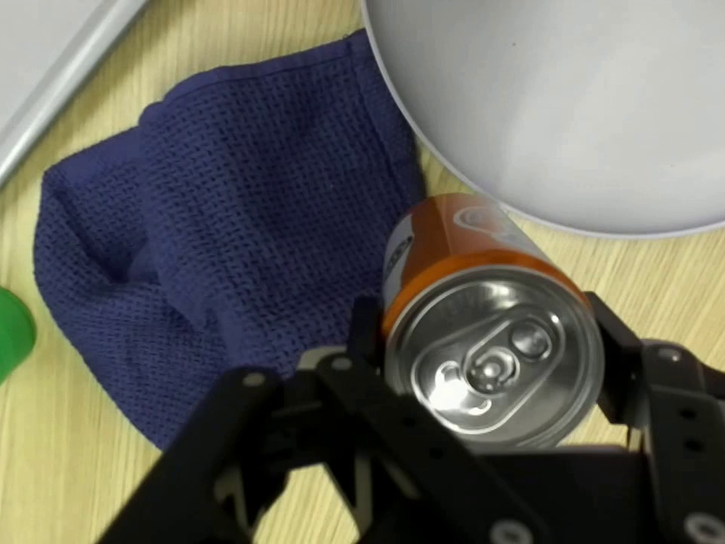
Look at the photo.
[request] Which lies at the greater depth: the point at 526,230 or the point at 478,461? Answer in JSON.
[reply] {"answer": "point at 526,230"}
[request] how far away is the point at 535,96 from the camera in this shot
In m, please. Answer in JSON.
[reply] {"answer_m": 0.262}
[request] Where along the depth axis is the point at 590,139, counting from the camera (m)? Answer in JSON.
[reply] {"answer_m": 0.268}
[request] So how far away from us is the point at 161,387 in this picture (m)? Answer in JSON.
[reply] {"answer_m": 0.300}
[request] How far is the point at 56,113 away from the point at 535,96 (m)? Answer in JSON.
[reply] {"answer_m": 0.234}
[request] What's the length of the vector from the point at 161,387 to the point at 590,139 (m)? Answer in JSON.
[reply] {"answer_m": 0.257}
